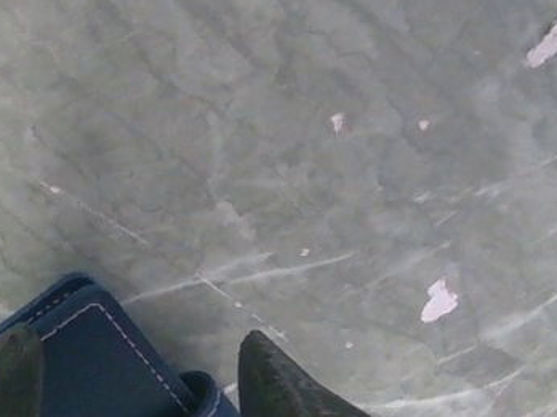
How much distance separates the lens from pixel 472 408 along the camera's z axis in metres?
0.219

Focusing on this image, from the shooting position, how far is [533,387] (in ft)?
0.738

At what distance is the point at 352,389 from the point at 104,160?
0.099 meters

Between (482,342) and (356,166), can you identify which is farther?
(482,342)

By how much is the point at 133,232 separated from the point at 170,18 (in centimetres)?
4.8

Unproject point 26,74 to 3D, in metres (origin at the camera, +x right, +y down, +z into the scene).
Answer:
(-0.052, -0.028, 0.137)

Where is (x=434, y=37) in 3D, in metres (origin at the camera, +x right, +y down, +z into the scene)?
(0.035, -0.039, 0.169)

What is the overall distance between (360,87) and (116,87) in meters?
0.057

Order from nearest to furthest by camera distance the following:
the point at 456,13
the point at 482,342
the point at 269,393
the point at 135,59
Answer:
1. the point at 269,393
2. the point at 135,59
3. the point at 456,13
4. the point at 482,342

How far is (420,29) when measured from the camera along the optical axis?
0.166 meters

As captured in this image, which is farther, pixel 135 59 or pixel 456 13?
pixel 456 13

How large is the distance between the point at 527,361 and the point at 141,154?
138mm

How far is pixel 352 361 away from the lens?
7.68 inches

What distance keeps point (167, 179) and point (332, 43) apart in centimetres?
4.7

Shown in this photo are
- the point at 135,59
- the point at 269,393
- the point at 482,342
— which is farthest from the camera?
the point at 482,342

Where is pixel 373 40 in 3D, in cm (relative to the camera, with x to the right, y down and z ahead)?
(2.0, -3.7, 16.3)

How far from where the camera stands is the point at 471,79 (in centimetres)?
17.6

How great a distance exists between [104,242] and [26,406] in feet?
0.141

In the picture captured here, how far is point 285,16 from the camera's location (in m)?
0.153

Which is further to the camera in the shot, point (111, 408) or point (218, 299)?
point (218, 299)

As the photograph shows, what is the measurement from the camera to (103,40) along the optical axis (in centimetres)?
14.0

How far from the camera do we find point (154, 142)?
15.2 centimetres

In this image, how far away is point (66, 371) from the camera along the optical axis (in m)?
0.144
